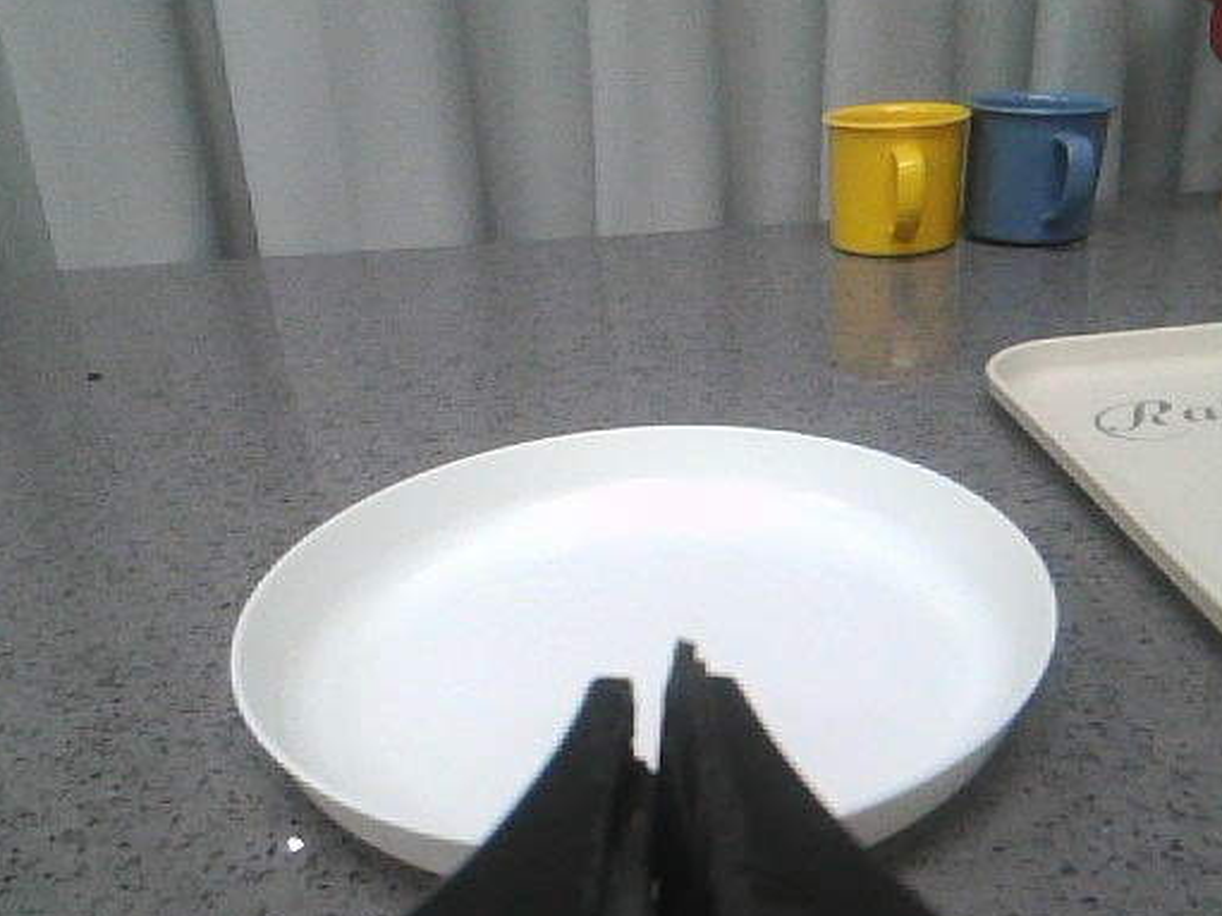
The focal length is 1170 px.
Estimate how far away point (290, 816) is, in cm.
23.6
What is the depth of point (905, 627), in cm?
28.4
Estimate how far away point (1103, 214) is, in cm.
67.9
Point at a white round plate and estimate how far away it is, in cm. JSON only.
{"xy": [622, 620], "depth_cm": 29.6}
